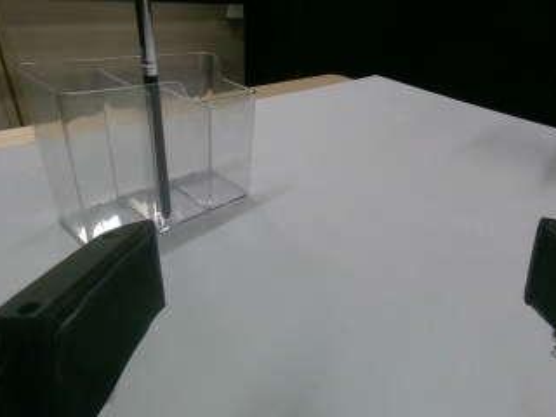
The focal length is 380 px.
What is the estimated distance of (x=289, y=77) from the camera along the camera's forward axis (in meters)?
1.677

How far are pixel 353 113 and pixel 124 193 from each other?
0.379 m

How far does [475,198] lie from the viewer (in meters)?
0.351

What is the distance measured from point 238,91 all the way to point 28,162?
191 mm

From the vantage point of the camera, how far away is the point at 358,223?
29.8 centimetres

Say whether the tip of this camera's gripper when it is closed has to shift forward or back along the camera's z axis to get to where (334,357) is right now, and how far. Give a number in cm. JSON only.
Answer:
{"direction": "forward", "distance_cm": 8.2}

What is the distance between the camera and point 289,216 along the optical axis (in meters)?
0.298

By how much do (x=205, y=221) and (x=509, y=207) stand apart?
28.0cm

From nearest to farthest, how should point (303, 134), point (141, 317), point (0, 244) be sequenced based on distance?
1. point (141, 317)
2. point (0, 244)
3. point (303, 134)

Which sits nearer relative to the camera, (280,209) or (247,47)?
(280,209)

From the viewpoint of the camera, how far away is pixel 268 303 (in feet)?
0.726

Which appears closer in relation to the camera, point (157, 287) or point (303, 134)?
point (157, 287)

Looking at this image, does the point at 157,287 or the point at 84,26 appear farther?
the point at 84,26

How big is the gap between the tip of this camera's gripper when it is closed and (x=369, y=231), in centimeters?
18.6

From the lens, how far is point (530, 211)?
1.120ft

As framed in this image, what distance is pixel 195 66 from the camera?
289mm

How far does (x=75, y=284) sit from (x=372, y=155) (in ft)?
1.255

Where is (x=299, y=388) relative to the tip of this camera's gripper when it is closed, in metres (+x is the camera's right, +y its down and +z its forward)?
(-0.008, 0.078, 0.066)

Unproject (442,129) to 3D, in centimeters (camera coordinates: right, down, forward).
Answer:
(23.1, -11.1, 51.2)

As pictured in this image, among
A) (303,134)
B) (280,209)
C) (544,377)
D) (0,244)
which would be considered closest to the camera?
(544,377)

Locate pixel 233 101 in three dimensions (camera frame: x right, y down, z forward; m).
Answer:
(-0.029, -0.072, 0.258)

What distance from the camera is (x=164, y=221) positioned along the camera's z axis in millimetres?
260

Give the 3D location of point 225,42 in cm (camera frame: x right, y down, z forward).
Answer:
(-26.4, -84.0, 192.7)

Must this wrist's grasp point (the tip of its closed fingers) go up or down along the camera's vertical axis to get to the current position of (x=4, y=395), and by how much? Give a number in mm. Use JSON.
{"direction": "down", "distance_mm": 20}

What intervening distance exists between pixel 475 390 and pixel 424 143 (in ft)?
1.106

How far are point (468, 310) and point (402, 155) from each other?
0.231 metres

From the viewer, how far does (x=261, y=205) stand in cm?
30.7
